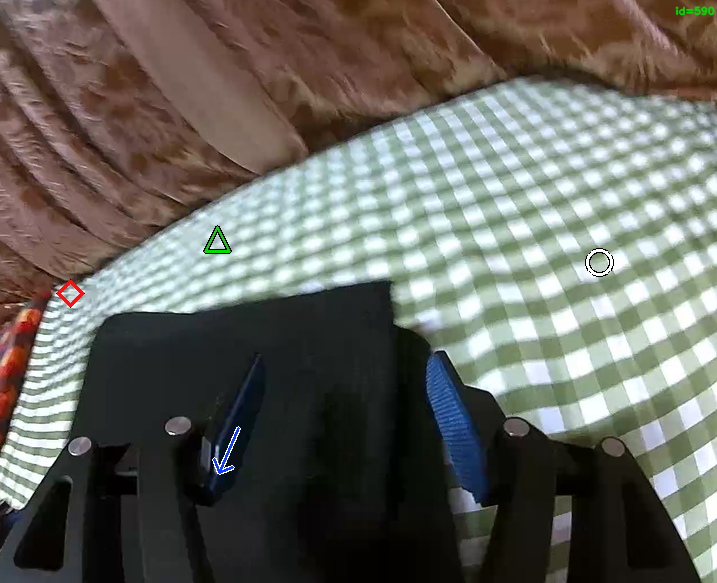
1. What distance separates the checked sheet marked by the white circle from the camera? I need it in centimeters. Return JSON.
{"estimate_cm": 19.9}
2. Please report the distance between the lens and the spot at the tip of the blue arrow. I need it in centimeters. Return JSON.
{"estimate_cm": 6.5}
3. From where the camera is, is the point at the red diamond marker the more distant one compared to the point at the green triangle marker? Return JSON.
{"estimate": true}
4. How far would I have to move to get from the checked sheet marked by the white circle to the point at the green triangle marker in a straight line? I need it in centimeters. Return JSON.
{"estimate_cm": 39.8}
